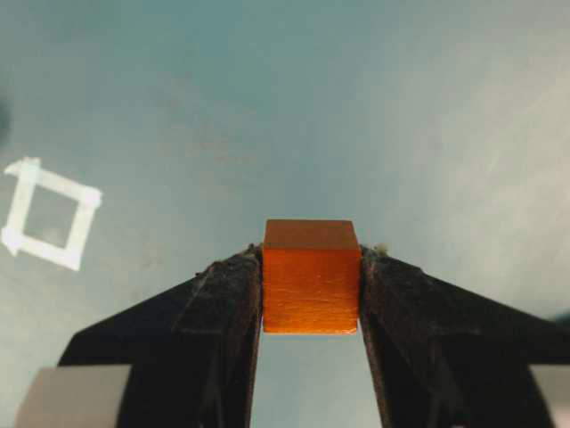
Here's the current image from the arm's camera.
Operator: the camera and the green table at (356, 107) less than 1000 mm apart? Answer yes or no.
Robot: yes
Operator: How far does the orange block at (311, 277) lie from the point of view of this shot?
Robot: The orange block at (311, 277) sits about 136 mm away.
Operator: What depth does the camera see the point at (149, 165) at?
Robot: The depth is 417 mm.
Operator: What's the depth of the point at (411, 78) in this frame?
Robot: Around 388 mm.
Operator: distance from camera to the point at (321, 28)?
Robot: About 380 mm.
